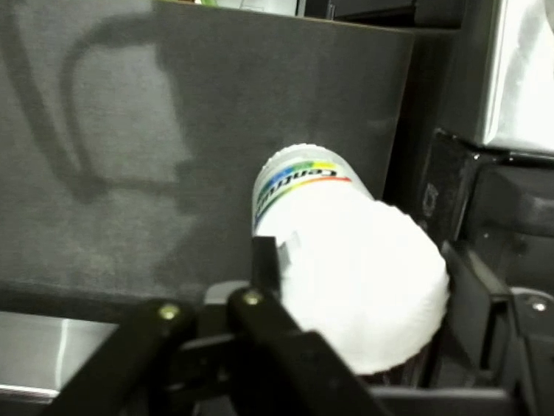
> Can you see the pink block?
No
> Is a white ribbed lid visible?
Yes
